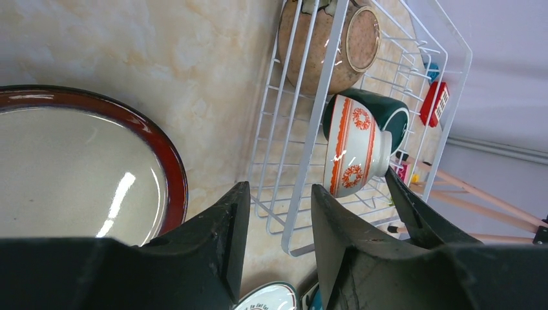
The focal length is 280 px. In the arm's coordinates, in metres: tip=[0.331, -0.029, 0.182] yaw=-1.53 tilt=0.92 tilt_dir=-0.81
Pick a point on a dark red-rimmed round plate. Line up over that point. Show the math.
Dark red-rimmed round plate: at (94, 177)
Spot straight below the gripper: (165, 141)
Offset right in the picture ~ -0.055 m
Offset up in the picture ~ -0.024 m
Picture right, in the arm's axes = (cos(yaw), sin(yaw)) = (cos(-1.53), sin(-1.53)) = (0.041, -0.999)
Picture up, in the arm's axes = (-sin(yaw), cos(yaw)) = (0.999, 0.041)
Move = offset right * picture right + offset up * picture up = -0.055 * (0.041, -0.999) + (-0.024) * (0.999, 0.041) = (-0.026, 0.054) m
New position = tip + move = (0.331, -0.029) + (-0.026, 0.054) = (0.305, 0.025) m
Length of the move = sqrt((-0.026)**2 + 0.054**2) = 0.060 m
Lined up to begin with (within 0.02 m)? 0.060 >= 0.02, so no
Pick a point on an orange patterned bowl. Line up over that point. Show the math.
Orange patterned bowl: at (358, 142)
Spot straight below the gripper: (165, 141)
Offset right in the picture ~ 0.131 m
Offset up in the picture ~ -0.003 m
Picture right, in the arm's axes = (cos(yaw), sin(yaw)) = (cos(-1.53), sin(-1.53)) = (0.041, -0.999)
Picture up, in the arm's axes = (-sin(yaw), cos(yaw)) = (0.999, 0.041)
Move = offset right * picture right + offset up * picture up = 0.131 * (0.041, -0.999) + (-0.003) * (0.999, 0.041) = (0.002, -0.131) m
New position = tip + move = (0.331, -0.029) + (0.002, -0.131) = (0.333, -0.160) m
Length of the move = sqrt(0.002**2 + (-0.131)**2) = 0.131 m
Lined up to begin with (within 0.02 m)? 0.131 >= 0.02, so no
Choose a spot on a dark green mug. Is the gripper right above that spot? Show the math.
Dark green mug: at (389, 110)
Spot straight below the gripper: (165, 141)
Offset right in the picture ~ 0.238 m
Offset up in the picture ~ 0.012 m
Picture right, in the arm's axes = (cos(yaw), sin(yaw)) = (cos(-1.53), sin(-1.53)) = (0.041, -0.999)
Picture up, in the arm's axes = (-sin(yaw), cos(yaw)) = (0.999, 0.041)
Move = offset right * picture right + offset up * picture up = 0.238 * (0.041, -0.999) + 0.012 * (0.999, 0.041) = (0.022, -0.237) m
New position = tip + move = (0.331, -0.029) + (0.022, -0.237) = (0.353, -0.266) m
Length of the move = sqrt(0.022**2 + (-0.237)**2) = 0.238 m
Lined up (within 0.02 m)? 0.238 >= 0.02, so no
